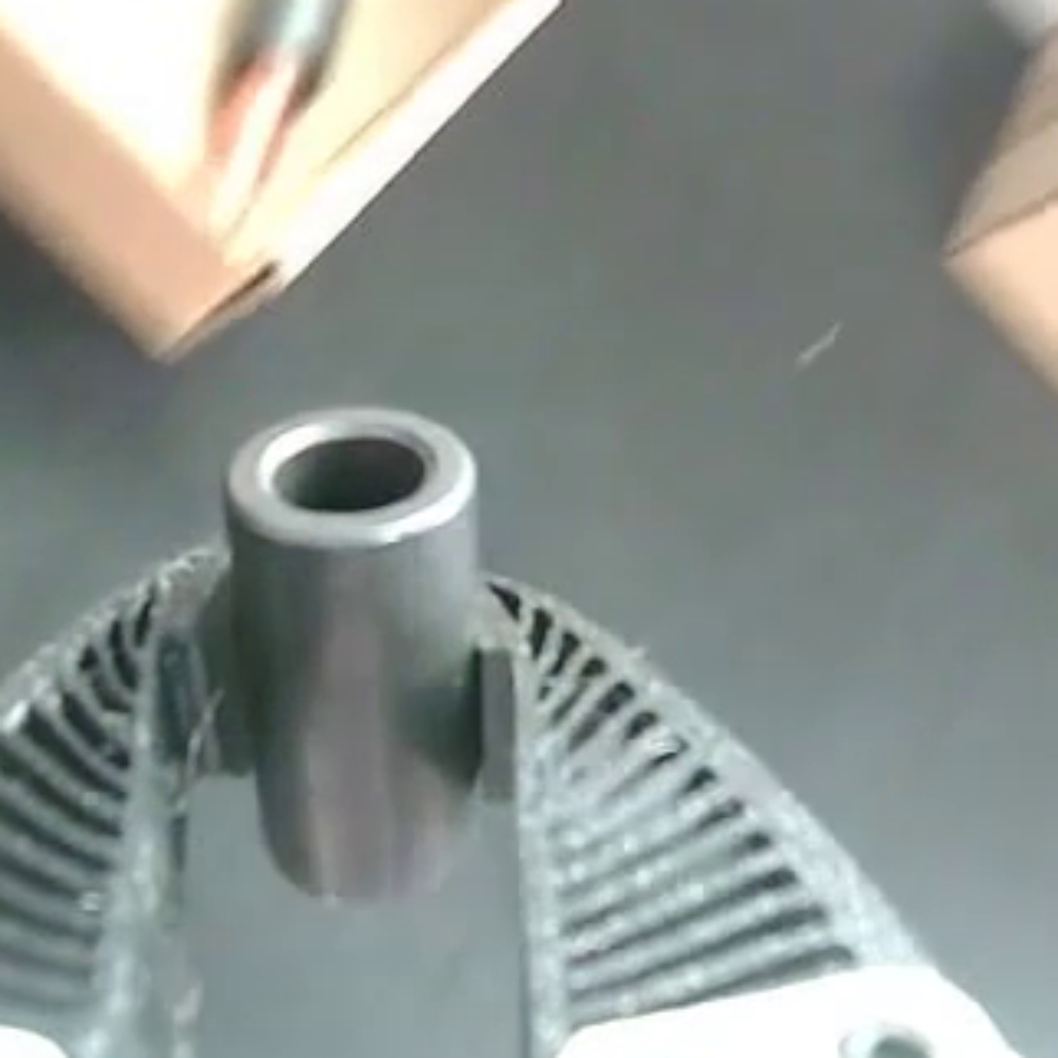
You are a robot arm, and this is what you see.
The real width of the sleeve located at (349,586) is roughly 2 cm.
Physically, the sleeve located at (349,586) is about 4 cm in length.
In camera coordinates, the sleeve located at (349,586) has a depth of 11 cm.
